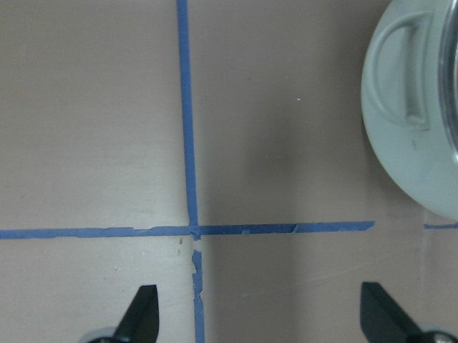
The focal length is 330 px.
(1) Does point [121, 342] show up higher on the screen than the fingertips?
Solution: no
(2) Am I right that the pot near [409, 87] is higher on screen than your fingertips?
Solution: yes
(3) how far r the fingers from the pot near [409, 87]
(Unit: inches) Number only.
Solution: 6.3
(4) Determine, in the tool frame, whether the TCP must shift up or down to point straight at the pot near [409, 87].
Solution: up
